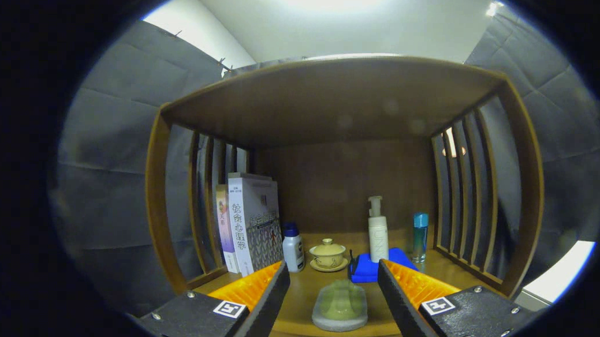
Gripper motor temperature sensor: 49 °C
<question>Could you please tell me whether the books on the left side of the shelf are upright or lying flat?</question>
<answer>Standing upright</answer>
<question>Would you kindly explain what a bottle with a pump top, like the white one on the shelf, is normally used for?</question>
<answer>It is normally used to dispense a liquid or foam, such as soap, by pressing the top.</answer>
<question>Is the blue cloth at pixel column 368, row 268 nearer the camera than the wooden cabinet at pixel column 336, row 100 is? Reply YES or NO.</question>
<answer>NO</answer>
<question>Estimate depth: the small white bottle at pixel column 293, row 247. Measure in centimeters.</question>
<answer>37.0 centimetres</answer>
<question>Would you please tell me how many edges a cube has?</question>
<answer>A cube has twelve edges.</answer>
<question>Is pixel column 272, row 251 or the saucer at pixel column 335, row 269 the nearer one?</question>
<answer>the saucer at pixel column 335, row 269</answer>
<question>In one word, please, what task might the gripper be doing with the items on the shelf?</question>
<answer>Tidying</answer>
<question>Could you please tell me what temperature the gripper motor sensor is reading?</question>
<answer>The gripper motor temperature sensor reads 49 °C.</answer>
